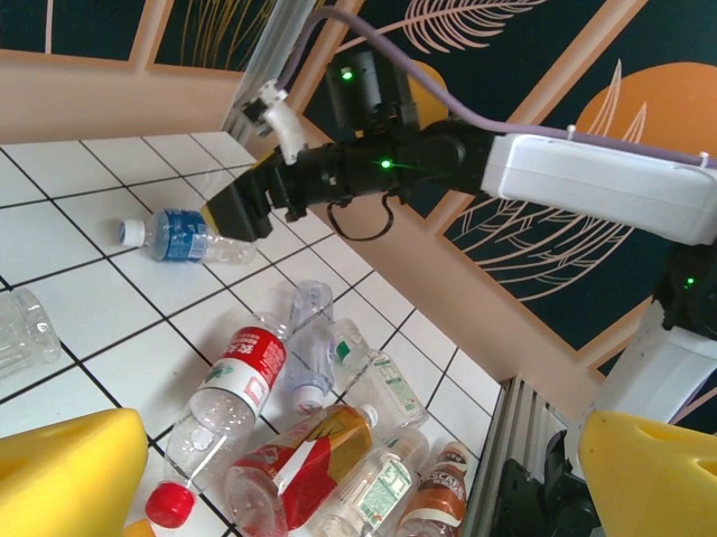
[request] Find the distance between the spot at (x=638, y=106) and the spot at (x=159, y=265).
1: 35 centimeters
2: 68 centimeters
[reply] 2
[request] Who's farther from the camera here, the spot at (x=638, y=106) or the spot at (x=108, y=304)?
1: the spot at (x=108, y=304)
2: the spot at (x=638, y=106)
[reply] 2
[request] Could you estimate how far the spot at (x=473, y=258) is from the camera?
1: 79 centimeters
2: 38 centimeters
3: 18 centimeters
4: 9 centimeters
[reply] 1
